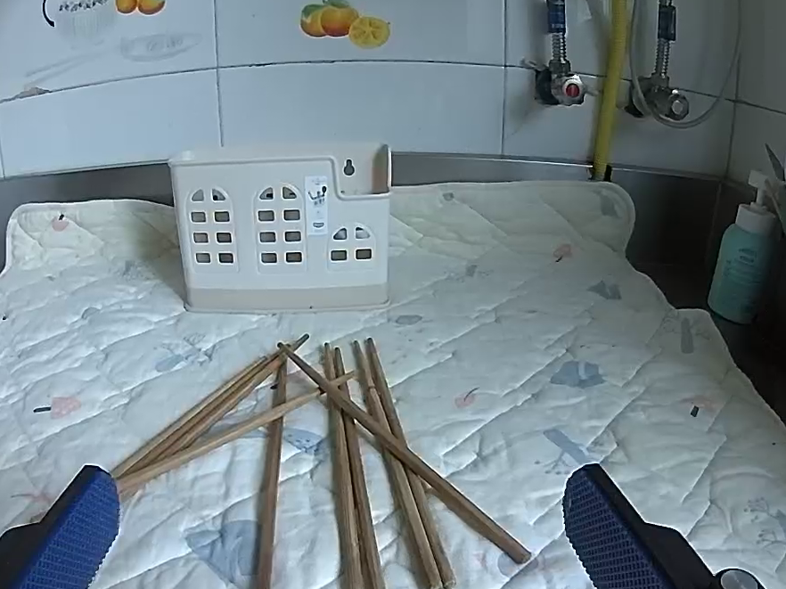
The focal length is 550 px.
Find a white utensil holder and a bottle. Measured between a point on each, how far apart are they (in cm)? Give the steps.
White utensil holder: at (281, 231), depth ≈ 47.0 cm
Bottle: at (746, 251), depth ≈ 44.6 cm
Difference in the image plane ≈ 46.9 cm
Depth difference = 47.0 - 44.6 = 2.4 cm
Total distance = sqrt(difference in the image plane^2 + depth difference^2) = sqrt(46.9^2 + 2.4^2) = 47.0 cm
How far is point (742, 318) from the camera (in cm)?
46.4
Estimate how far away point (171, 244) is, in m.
0.641
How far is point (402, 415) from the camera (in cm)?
36.1
